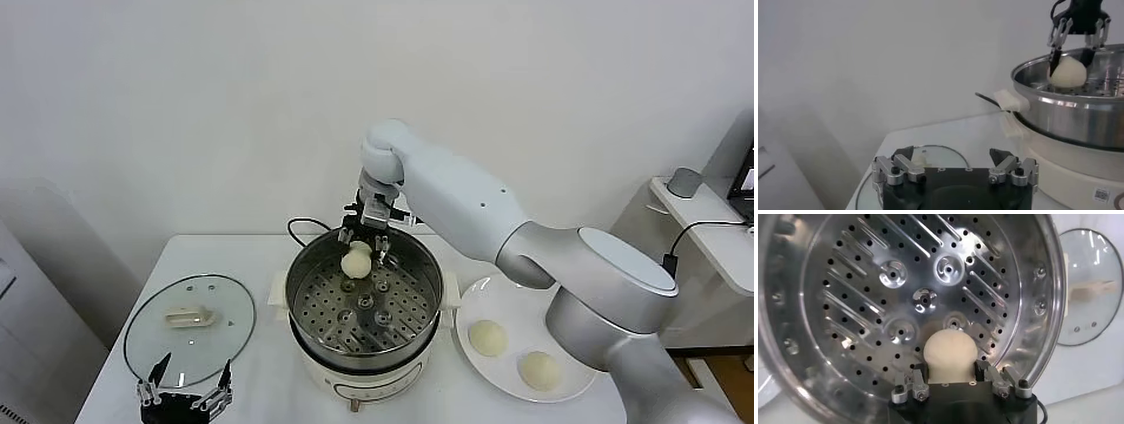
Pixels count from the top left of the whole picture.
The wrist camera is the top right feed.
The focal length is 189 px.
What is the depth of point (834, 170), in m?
0.780
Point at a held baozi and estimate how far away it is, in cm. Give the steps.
Pixel: (1067, 73)
Endpoints: (1067, 55), (1067, 87)
Span in pixels = 87 - 55 = 32 px
Physical span ≈ 6.8 cm
Depth = focal length * physical span / span in pixels = 189 * 6.8 / 32 = 40.2 cm
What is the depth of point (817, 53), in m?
0.598
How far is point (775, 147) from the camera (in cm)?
57.7
